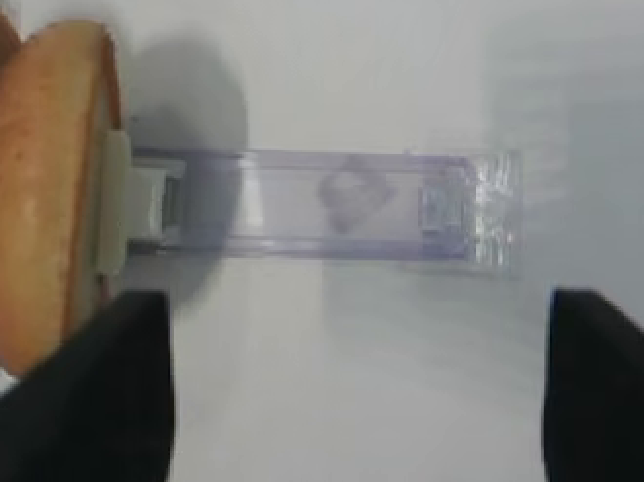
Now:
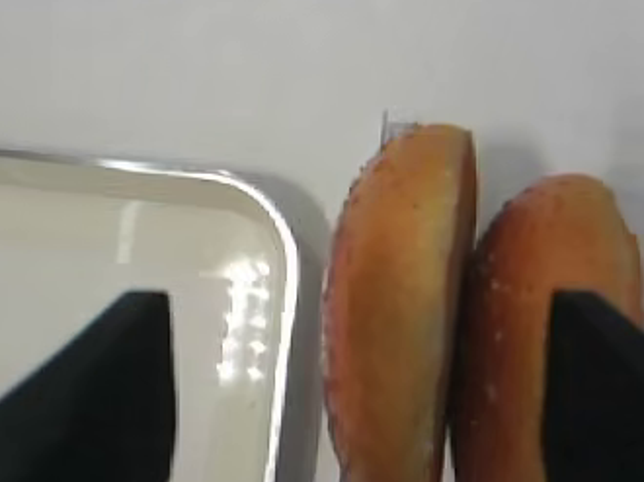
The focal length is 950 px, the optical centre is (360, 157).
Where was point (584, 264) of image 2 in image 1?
[37, 90]
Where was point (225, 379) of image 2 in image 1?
out of view
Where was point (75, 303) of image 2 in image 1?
out of view
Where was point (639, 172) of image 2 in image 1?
[205, 26]
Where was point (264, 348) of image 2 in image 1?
out of view
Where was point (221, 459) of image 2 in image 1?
out of view
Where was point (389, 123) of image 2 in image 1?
out of view
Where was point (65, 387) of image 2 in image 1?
on the gripper
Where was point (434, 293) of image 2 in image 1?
out of view
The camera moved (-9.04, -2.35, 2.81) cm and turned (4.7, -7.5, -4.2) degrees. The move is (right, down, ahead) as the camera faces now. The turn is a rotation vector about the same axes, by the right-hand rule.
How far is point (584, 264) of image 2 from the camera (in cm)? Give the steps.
Same point in image 1: (37, 90)
Lens distortion: small
Without the rotation = (37, 90) rotated by (-4.7, 7.5, 4.2) degrees = (174, 151)
Parallax in x = 174 − 584 = -410 px
Pixels from centre = 174 − 360 = -186 px
Depth = (focal length × move right − pixels from centre × move ahead) / parallax = (950 × (-9.04) − (-186) × 2.81) / (-410) = (-8588 − (-522.66)) / (-410) = -8065.34 / (-410) = 19.7 cm
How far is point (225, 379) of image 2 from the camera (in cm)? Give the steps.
Same point in image 1: out of view, so can't triangulate
Estimated depth ≈ 29.6 cm
